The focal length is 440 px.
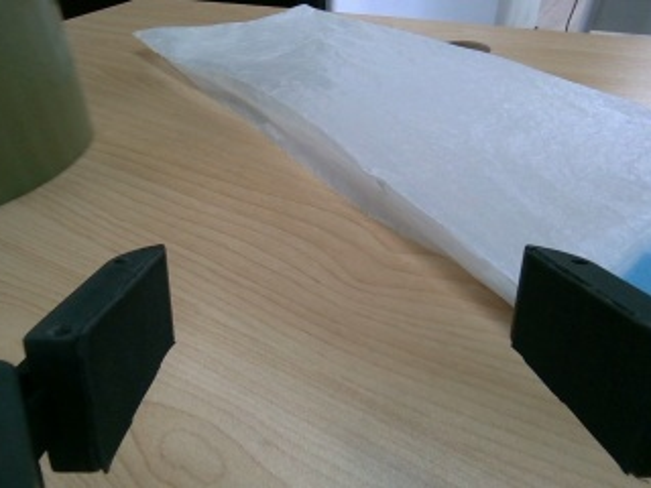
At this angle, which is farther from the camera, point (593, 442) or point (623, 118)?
point (623, 118)

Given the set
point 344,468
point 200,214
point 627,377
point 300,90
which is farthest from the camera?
point 300,90

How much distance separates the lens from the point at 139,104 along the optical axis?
1.168 ft

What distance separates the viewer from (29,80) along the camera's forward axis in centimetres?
24.3

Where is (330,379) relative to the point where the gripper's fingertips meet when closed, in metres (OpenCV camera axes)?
(-0.001, 0.041, 0.044)

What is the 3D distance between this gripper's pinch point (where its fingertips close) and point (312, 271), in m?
0.086

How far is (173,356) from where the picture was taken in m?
0.166

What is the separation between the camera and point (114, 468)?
0.440ft

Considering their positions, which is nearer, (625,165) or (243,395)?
(243,395)

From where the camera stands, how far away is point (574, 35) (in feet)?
1.418

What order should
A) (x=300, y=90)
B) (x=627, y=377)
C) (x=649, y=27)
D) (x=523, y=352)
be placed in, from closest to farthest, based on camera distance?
(x=627, y=377) → (x=523, y=352) → (x=300, y=90) → (x=649, y=27)

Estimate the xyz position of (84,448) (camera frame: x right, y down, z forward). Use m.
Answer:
(-0.036, 0.031, 0.064)

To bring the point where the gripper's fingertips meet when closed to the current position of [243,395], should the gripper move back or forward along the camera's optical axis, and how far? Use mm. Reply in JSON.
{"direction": "forward", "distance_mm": 40}

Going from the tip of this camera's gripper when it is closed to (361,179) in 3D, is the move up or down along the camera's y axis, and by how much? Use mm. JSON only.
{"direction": "up", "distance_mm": 43}

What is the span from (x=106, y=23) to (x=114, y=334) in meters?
0.662

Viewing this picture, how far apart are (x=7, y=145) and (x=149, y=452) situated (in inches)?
8.11

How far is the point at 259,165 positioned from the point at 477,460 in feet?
0.653

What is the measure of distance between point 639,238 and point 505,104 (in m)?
0.151

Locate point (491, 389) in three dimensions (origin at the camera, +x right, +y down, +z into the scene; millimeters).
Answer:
(56, 49, 151)

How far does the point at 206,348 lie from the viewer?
0.168m

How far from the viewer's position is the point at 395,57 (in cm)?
40.8

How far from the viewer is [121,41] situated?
1.671ft

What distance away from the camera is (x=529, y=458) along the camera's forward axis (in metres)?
0.133

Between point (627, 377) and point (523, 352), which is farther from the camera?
point (523, 352)

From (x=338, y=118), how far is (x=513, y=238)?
6.25 inches

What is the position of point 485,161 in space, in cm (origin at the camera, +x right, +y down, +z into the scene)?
(9.2, -4.8, 26.1)

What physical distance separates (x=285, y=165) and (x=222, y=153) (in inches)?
1.83
